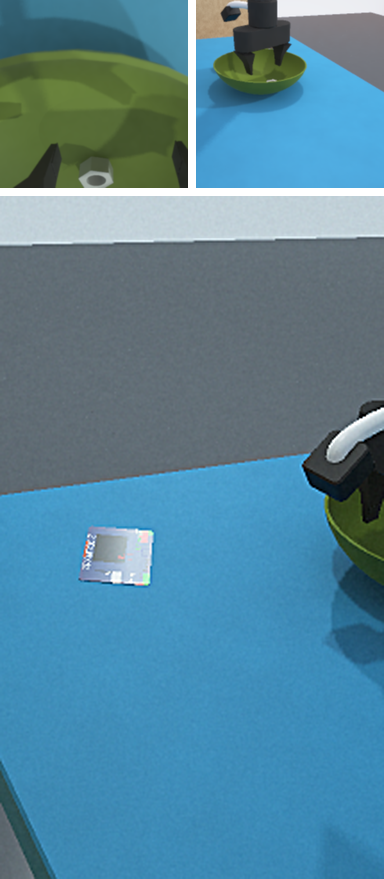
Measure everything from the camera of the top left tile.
am I lined up on the nut to within 2 inches
Return a boolean. -> true
How much distance separates the camera from the nut? -> 6.6 inches
